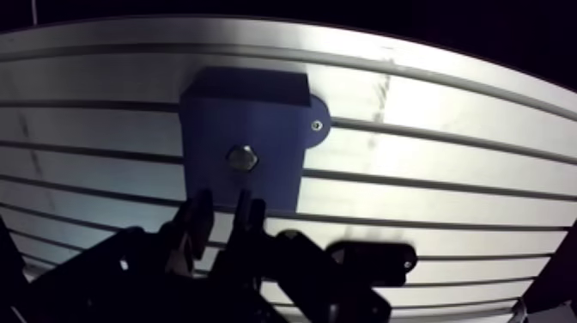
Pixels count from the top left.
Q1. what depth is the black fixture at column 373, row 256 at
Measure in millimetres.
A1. 324 mm

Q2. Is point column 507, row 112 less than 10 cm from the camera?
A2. no

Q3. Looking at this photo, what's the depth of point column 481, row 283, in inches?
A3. 14.8 in

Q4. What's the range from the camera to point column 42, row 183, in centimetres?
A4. 30.4 cm

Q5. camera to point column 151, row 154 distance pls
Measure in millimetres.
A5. 283 mm

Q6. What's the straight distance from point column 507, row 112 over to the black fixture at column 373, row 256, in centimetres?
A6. 19.5 cm

